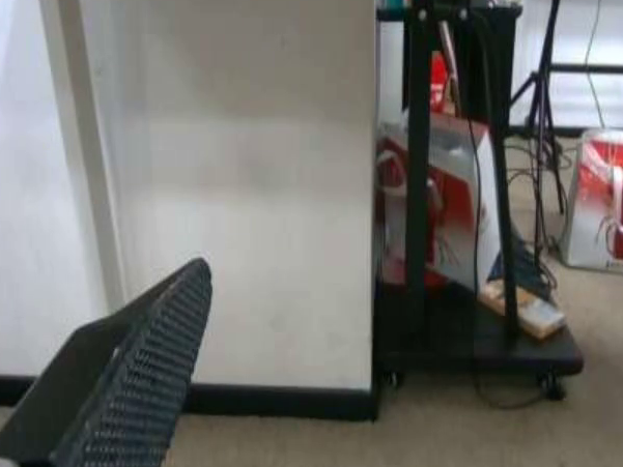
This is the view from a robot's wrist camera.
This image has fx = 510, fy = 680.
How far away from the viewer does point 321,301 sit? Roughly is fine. 35 inches
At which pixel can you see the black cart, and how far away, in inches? 466,331, 40 inches
